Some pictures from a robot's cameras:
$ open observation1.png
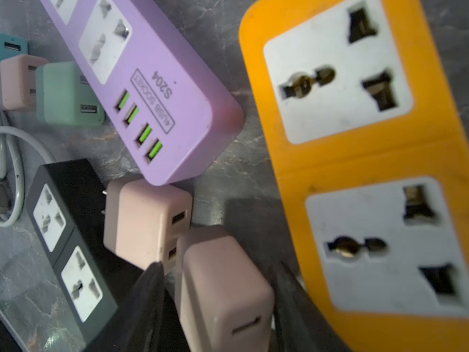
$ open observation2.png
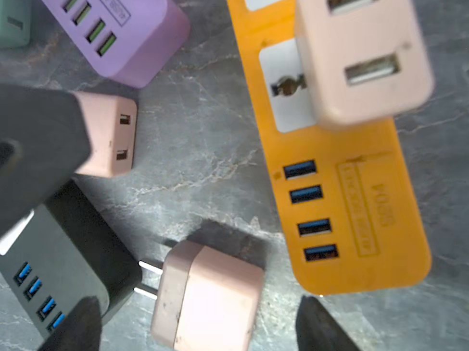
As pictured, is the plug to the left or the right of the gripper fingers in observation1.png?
Left
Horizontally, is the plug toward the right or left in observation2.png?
Right
